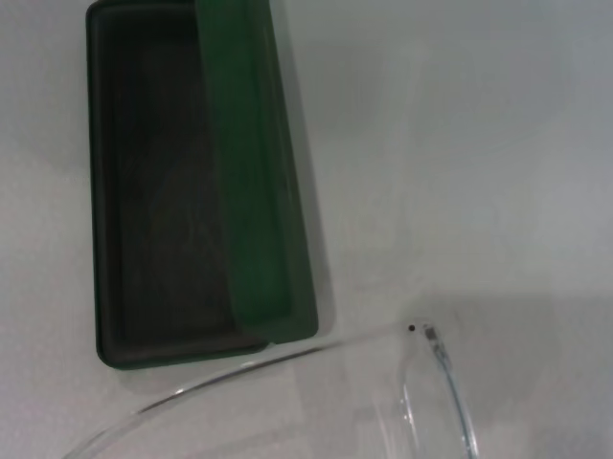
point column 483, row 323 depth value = 26 cm
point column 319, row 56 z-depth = 29 cm
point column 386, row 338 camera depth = 25 cm
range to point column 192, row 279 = 24 cm
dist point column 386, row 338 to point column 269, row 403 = 6 cm
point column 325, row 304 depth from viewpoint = 25 cm
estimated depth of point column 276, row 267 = 18 cm
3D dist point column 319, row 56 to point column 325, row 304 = 13 cm
